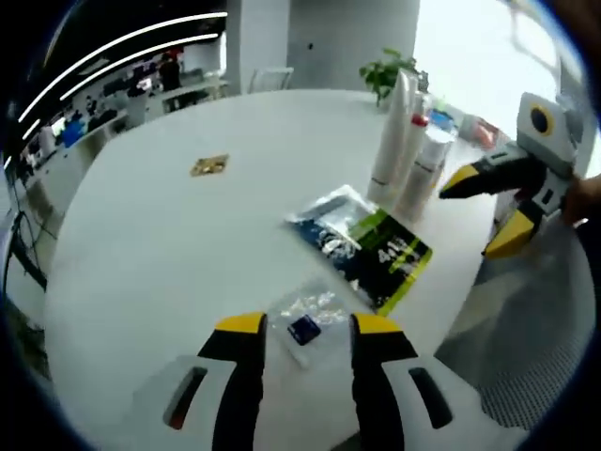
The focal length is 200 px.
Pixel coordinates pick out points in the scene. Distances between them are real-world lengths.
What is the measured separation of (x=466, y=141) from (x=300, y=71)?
3.12 m

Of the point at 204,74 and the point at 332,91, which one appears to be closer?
the point at 332,91

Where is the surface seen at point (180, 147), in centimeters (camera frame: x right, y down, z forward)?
(-30.3, -18.7, 39.2)

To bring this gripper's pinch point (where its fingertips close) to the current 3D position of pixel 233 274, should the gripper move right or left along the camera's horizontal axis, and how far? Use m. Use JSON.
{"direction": "left", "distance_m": 0.070}

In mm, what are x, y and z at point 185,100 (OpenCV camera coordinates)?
(-1932, -2011, 2324)

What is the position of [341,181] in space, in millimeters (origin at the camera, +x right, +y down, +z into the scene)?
(57, -68, 310)

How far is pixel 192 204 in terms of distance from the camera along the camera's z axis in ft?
0.84

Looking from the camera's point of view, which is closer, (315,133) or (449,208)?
(449,208)

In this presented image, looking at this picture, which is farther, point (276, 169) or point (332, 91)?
point (332, 91)

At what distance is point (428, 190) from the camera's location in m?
0.23

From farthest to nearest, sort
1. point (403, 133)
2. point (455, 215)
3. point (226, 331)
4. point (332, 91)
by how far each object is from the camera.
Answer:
1. point (332, 91)
2. point (455, 215)
3. point (403, 133)
4. point (226, 331)

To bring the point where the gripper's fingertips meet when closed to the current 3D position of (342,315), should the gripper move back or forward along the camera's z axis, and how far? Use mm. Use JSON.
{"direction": "forward", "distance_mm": 42}

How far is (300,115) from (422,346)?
0.65 meters

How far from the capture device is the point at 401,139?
0.21m

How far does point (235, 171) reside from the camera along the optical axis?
1.042ft

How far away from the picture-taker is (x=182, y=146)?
1.314 feet

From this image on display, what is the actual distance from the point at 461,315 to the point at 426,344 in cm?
7.1

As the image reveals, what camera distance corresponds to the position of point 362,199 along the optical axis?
27.7 cm

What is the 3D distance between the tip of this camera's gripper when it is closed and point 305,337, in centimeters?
5.1

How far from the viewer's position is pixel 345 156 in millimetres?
375

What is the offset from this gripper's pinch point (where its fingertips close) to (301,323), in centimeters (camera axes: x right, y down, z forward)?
(0.0, 3.5, 3.3)

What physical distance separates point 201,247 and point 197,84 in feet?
10.42

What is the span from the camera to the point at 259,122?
503 millimetres

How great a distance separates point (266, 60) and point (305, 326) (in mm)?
3076

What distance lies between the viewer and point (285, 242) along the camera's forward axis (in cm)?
22.0

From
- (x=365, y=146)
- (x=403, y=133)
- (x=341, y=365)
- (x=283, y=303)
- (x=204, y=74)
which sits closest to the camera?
(x=341, y=365)

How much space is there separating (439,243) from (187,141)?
1.903 ft
